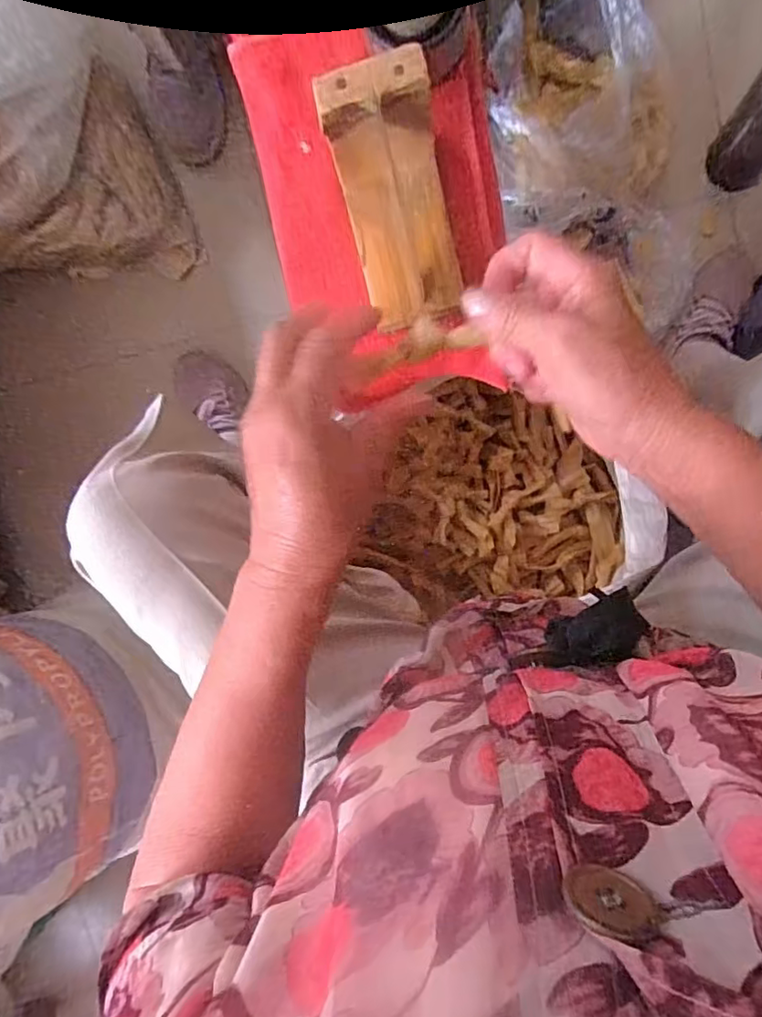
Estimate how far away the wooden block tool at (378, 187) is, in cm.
32.5
